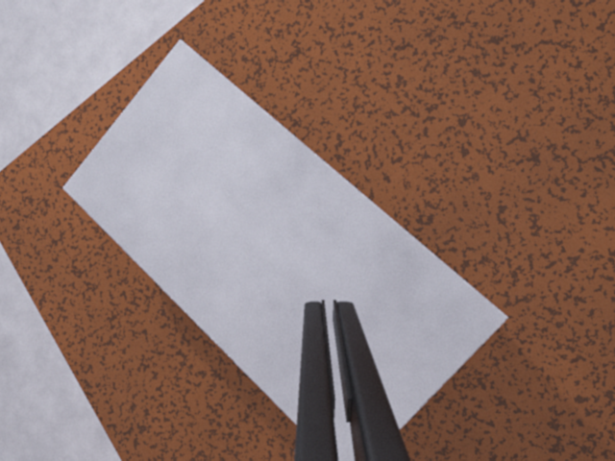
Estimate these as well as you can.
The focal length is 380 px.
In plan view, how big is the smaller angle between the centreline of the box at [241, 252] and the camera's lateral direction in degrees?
42°

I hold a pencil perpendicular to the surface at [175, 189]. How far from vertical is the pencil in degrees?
0°

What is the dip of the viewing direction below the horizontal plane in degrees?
81°

